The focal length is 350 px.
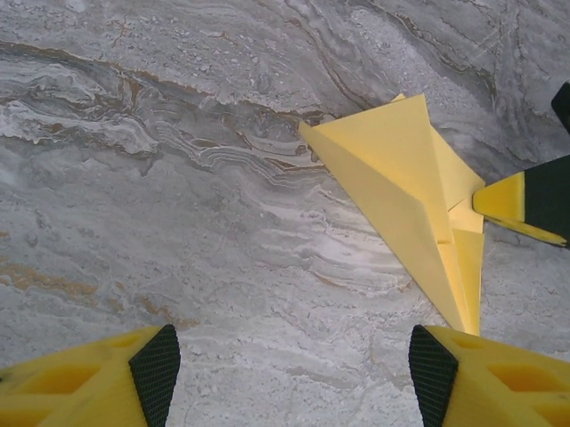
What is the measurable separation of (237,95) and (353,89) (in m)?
0.10

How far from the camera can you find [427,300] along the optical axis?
24.9 cm

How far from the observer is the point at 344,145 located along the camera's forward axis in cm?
23.8

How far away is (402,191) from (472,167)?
0.373 ft

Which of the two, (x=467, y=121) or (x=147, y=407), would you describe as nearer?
(x=147, y=407)

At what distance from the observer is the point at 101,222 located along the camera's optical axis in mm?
186

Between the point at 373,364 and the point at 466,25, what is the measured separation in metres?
0.35

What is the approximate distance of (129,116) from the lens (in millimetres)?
206

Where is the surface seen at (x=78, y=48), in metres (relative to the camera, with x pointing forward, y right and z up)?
(0.206, -0.126, 0.099)

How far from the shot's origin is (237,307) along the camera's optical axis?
0.655 ft

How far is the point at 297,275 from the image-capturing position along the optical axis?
218mm

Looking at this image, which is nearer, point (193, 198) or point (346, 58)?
point (193, 198)

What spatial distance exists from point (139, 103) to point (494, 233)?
28.8cm

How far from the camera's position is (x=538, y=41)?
0.40m

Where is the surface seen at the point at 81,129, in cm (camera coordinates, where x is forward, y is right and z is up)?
(19.5, -11.7, 4.8)

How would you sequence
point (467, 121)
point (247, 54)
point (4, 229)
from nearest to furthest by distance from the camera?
point (4, 229)
point (247, 54)
point (467, 121)

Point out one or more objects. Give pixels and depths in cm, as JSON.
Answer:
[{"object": "paper", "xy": [401, 178], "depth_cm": 23.7}]

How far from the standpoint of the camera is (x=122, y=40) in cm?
21.8
